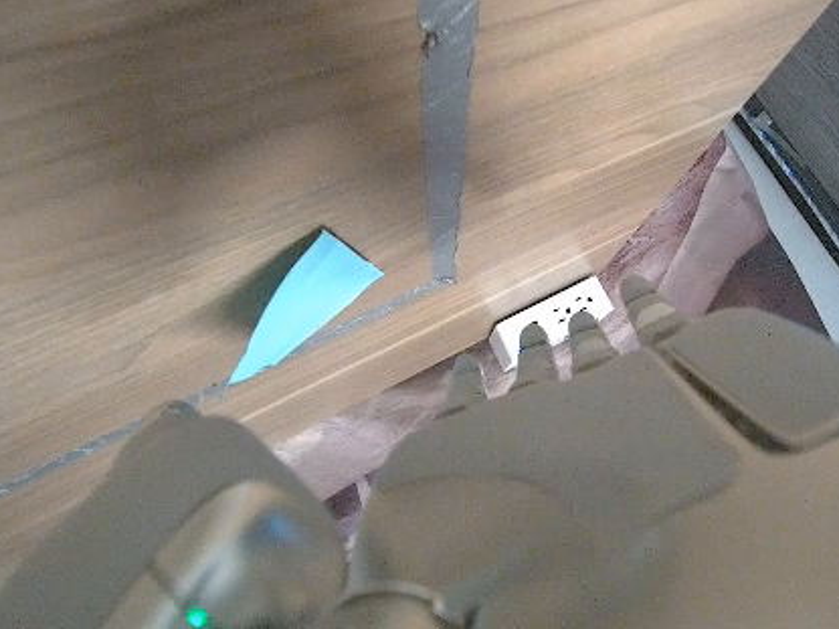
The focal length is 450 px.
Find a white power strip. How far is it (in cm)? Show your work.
Position in the image: (585, 296)
Endpoints: (495, 350), (606, 291)
Size in pixels = sqrt((606 - 495)^2 + (350 - 291)^2) = 126 px
True size ≈ 15.1 cm
Depth = focal length * true size / size in pixels = 450 * 15.1 / 126 = 53.9 cm
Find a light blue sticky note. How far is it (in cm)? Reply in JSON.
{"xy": [328, 278], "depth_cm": 21.7}
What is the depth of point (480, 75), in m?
0.154
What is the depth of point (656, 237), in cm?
62.7
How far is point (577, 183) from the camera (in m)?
0.283
